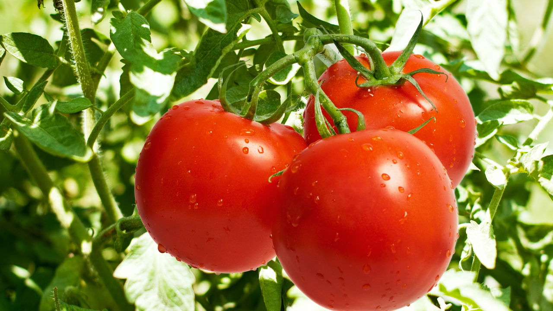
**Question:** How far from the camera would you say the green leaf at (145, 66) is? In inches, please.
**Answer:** Roughly 12.1 in from the viewpoint.

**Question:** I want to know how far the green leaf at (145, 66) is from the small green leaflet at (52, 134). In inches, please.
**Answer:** Somewhere around 2.0 in.

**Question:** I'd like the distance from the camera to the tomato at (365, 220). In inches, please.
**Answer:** It's 12.1 in away.

